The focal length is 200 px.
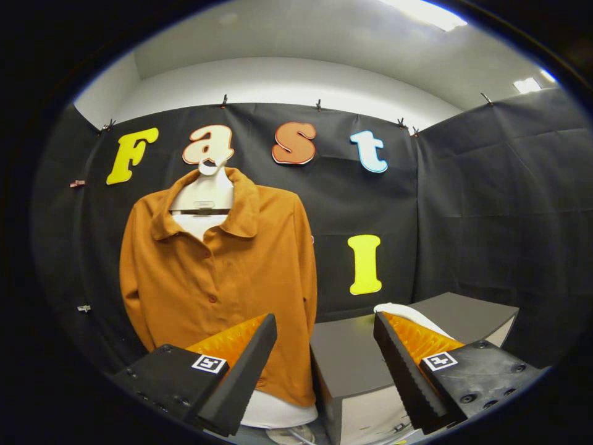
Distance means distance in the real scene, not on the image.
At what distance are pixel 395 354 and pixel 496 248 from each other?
3.214 feet

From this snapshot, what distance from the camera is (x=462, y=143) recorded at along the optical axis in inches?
29.29

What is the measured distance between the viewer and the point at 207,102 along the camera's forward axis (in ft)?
2.78

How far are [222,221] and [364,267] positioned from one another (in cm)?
74.6

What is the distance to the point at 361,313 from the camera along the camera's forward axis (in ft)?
2.84

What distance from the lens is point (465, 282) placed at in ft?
2.31

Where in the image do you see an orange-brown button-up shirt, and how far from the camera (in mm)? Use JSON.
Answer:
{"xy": [222, 271], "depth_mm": 348}

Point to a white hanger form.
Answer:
(202,196)

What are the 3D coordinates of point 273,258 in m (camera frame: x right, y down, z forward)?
(-0.045, 0.077, 0.378)

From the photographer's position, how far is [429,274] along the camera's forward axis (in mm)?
921

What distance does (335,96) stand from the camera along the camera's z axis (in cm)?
103.6

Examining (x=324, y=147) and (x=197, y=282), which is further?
(x=324, y=147)

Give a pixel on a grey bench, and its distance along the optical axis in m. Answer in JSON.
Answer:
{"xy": [358, 359], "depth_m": 0.282}

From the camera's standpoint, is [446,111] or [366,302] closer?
[366,302]

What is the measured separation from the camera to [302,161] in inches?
34.97

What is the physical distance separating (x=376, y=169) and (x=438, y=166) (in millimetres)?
403

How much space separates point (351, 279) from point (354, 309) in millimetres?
181

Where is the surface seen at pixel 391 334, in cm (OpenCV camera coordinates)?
(5.4, 7.7, 9.4)

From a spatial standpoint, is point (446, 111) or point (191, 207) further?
point (446, 111)

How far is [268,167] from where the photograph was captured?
2.806ft
